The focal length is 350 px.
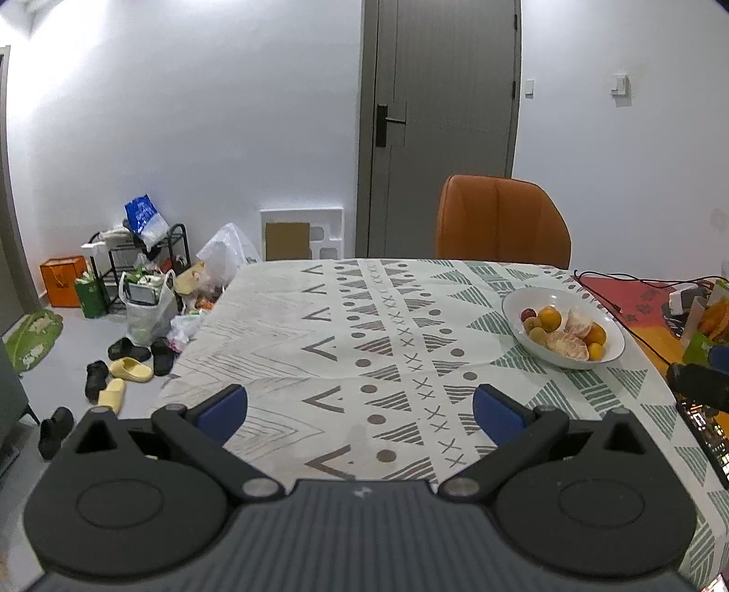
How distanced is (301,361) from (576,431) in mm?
354

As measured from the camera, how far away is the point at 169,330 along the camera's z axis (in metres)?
1.607

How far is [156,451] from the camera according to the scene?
78 millimetres

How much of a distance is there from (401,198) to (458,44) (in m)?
0.972

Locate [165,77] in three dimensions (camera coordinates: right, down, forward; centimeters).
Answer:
(-109.1, -121.6, 137.3)

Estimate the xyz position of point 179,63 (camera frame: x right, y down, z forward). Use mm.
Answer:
(-1004, -1278, 1347)

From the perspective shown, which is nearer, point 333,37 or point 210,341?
point 210,341

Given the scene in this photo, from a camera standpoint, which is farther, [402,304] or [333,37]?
[333,37]

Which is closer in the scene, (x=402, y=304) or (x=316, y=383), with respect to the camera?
(x=316, y=383)

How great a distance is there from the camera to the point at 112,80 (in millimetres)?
1298

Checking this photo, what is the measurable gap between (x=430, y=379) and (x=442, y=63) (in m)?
1.776

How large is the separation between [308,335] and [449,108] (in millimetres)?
1672

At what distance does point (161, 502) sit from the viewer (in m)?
0.047

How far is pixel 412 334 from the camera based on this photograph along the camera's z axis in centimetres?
46.0

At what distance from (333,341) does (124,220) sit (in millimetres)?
1865

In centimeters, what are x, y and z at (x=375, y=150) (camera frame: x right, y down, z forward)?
(6.0, -77.3, 170.9)

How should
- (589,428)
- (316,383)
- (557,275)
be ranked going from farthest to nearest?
1. (557,275)
2. (316,383)
3. (589,428)

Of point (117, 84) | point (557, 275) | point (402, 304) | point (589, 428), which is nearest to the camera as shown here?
point (589, 428)

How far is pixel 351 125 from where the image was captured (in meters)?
1.640

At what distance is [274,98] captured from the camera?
5.026 ft

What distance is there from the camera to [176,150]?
5.201 feet

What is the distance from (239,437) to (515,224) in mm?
961

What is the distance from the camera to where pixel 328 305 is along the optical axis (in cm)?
52.6
